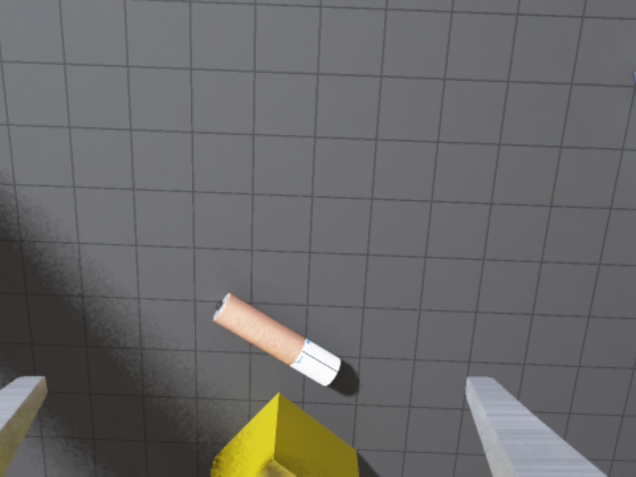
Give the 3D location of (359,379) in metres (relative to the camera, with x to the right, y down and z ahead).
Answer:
(0.015, 0.049, 0.227)

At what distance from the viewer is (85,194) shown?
20.4cm

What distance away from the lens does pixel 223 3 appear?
0.611 ft

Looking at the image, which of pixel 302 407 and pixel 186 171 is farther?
pixel 302 407

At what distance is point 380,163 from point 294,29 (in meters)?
0.048

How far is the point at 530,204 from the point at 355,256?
0.057 m

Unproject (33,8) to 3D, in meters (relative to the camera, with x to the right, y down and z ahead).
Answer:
(-0.082, -0.067, 0.186)

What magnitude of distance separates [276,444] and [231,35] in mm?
124

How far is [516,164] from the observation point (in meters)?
0.203

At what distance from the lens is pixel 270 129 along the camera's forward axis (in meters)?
0.198

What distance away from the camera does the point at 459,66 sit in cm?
19.3

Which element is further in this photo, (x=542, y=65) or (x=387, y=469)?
(x=387, y=469)

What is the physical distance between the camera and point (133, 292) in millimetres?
215

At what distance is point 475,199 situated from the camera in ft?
0.677

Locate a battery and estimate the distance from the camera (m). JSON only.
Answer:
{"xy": [276, 339], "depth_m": 0.210}

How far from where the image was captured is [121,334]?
0.723 ft

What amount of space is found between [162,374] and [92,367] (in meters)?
0.024
